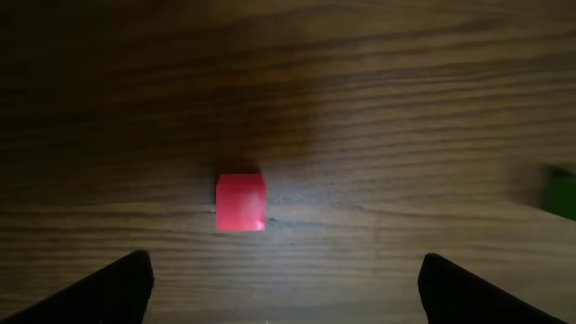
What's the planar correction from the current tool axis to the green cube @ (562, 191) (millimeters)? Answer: Right by 190 millimetres / down by 31 millimetres
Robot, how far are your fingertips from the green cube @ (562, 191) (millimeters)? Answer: 218 millimetres
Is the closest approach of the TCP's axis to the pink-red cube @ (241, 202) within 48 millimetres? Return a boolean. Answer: True
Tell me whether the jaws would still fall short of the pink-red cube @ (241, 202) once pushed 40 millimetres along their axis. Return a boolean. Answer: True
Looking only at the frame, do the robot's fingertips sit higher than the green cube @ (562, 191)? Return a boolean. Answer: False
